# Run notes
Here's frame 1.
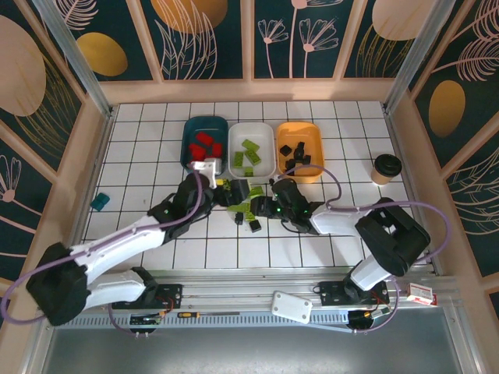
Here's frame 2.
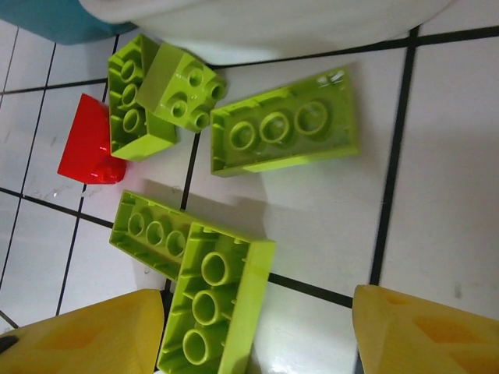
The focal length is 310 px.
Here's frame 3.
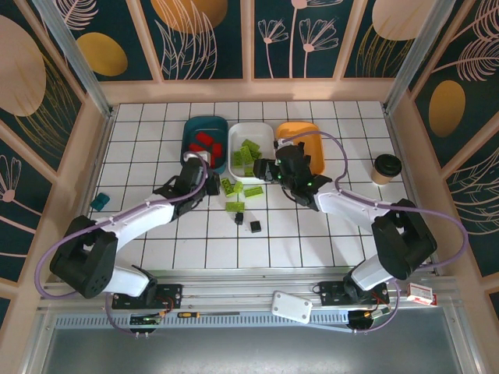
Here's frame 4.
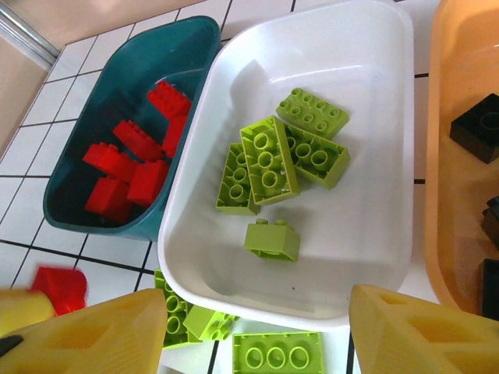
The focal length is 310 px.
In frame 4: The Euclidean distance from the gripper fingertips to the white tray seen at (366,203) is 0.17m.
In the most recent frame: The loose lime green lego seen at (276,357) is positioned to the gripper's right.
